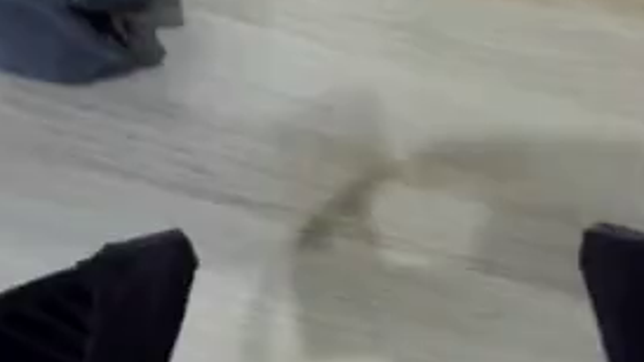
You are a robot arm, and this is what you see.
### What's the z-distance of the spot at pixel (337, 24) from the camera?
42.6 cm

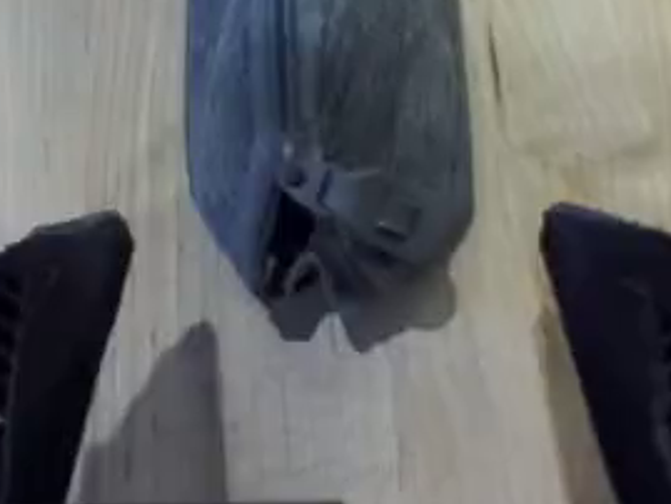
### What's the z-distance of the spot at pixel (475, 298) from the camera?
27.4 cm

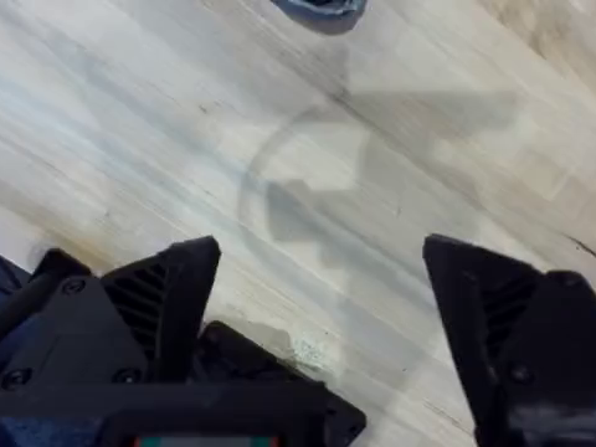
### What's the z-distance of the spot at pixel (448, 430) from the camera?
49.0 cm

